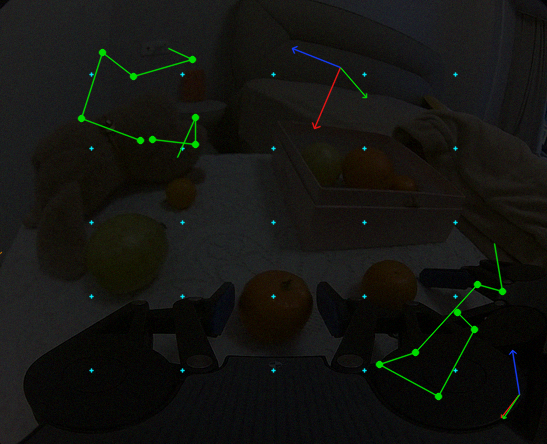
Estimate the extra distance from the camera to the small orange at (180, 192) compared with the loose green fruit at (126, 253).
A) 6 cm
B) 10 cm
B
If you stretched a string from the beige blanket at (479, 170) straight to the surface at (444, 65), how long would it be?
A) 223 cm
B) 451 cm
A
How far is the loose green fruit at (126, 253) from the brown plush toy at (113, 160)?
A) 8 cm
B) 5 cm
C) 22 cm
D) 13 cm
D
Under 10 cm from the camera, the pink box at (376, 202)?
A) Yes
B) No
B
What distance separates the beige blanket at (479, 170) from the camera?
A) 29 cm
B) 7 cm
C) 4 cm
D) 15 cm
A
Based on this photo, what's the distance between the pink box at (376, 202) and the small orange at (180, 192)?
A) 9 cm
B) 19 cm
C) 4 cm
B
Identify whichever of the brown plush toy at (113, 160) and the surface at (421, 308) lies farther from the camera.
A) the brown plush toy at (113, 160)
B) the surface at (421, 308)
A
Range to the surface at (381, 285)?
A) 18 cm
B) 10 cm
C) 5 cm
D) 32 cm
A
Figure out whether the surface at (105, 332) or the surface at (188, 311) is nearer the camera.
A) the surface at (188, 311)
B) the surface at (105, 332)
B
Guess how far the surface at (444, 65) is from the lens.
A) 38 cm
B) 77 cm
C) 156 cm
C
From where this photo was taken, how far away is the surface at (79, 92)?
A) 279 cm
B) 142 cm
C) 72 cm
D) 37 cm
C
